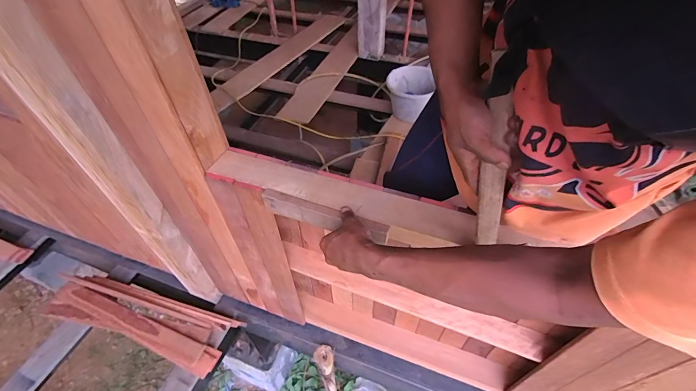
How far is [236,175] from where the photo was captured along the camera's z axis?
0.650 metres

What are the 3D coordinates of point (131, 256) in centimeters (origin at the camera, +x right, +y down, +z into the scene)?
(-78.5, 22.3, 123.4)

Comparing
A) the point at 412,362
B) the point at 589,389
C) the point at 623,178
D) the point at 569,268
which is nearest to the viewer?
the point at 569,268

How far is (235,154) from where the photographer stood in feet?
2.260

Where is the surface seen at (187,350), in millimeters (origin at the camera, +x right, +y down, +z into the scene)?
(-521, 506, 1105)

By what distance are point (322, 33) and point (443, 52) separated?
2.331 meters

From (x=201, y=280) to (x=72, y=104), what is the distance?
64.4 cm

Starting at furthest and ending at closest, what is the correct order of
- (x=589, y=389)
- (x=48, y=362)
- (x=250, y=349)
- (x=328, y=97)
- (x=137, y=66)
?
(x=328, y=97) → (x=250, y=349) → (x=48, y=362) → (x=589, y=389) → (x=137, y=66)

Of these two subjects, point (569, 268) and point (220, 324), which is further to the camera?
point (220, 324)

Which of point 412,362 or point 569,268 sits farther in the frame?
point 412,362

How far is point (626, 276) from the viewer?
25.0 cm

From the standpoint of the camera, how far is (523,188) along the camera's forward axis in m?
0.421

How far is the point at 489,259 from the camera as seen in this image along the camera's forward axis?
35.9 cm

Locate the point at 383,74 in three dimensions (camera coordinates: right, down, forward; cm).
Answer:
(23.4, -81.1, 226.5)

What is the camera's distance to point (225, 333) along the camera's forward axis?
119.2cm

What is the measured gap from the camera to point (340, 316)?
106.4 cm

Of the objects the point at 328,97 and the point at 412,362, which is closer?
the point at 412,362

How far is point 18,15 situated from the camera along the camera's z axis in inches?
19.05

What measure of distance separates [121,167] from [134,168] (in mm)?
25

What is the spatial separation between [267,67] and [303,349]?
1693mm

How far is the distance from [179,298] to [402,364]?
82.9 cm

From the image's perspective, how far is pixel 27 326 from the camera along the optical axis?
202.0cm

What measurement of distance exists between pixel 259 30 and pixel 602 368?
271.9 centimetres
